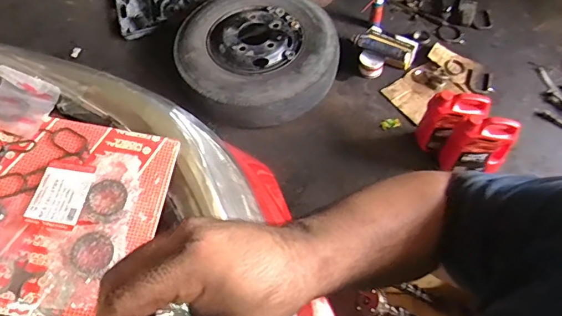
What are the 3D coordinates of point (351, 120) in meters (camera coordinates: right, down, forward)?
(0.321, -0.174, 1.929)

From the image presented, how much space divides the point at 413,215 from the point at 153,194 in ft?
1.355

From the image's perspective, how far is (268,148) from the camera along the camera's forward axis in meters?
1.889

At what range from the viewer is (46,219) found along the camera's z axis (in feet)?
1.896

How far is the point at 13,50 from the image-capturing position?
28.52 inches

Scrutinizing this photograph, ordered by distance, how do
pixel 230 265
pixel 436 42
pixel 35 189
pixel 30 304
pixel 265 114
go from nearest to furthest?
pixel 230 265 < pixel 30 304 < pixel 35 189 < pixel 265 114 < pixel 436 42

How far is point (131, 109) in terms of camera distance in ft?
2.261

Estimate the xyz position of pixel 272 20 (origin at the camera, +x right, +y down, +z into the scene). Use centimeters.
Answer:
(-3.7, -63.7, 194.7)

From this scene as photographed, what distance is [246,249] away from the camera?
22.8 cm

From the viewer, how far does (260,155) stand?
1.898m

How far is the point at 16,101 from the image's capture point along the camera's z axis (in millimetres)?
656

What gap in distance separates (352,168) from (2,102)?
1.434 metres

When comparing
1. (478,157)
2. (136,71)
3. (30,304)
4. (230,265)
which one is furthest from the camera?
(136,71)

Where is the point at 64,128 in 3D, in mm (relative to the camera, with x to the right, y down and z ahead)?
(-340, -46, 660)

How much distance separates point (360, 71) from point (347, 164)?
0.481 metres

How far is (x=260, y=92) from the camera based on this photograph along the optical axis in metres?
1.755

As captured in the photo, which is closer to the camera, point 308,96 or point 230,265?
point 230,265

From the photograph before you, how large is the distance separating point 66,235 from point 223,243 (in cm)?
44.9

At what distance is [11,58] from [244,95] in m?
1.102

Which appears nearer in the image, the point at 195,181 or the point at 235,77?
the point at 195,181

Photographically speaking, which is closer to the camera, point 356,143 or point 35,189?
point 35,189

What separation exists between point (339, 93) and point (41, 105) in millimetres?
1513

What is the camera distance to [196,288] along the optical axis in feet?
0.692
